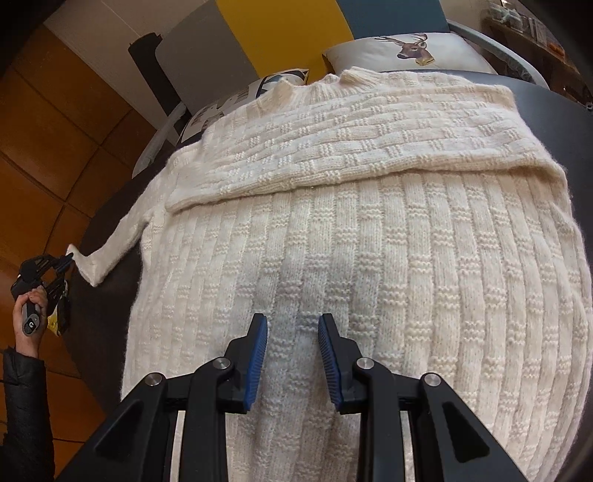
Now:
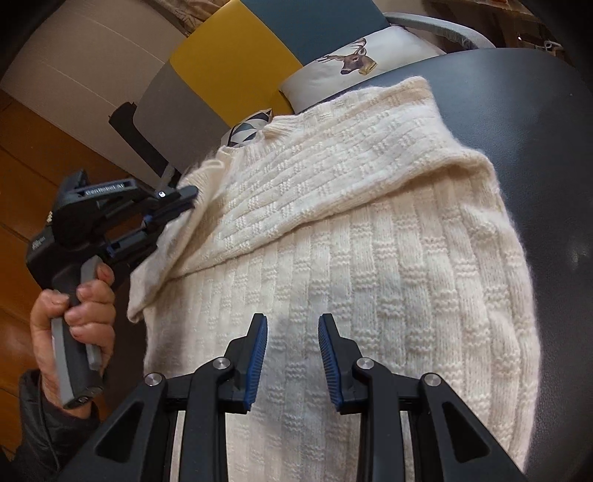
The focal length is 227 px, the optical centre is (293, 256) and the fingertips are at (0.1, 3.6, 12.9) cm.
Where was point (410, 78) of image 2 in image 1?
[500, 85]
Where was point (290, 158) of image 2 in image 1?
[386, 105]
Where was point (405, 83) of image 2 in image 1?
[499, 88]
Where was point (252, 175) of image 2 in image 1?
[335, 108]
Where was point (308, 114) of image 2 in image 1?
[395, 76]
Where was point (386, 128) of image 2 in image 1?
[488, 116]
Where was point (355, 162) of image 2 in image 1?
[464, 132]
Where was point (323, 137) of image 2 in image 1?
[421, 99]
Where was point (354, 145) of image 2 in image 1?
[458, 117]
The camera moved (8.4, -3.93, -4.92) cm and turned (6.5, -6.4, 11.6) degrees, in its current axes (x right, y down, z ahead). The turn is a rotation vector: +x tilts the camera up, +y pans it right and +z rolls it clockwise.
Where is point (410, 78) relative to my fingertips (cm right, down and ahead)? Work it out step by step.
Match in image 1: (500, 85)
Lens distortion: too large to triangulate
Depth by eye: about 15.8 cm
Right of the camera: about 12.2 cm
Down from the camera: about -18.5 cm
Offset = (right, down, depth) - fingertips = (12.2, -18.5, 15.8) - (0.1, 3.6, 12.9) = (12.1, -22.1, 2.9) cm
Between the fingers? no
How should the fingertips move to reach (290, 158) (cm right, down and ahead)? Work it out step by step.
Match in image 1: (386, 105)
Lens distortion: too large to triangulate
Depth by eye: about 23.0 cm
Right of the camera: about -0.4 cm
Down from the camera: about -10.5 cm
Offset = (right, down, depth) - fingertips = (-0.4, -10.5, 23.0) - (0.1, 3.6, 12.9) = (-0.5, -14.1, 10.1) cm
Between the fingers? no
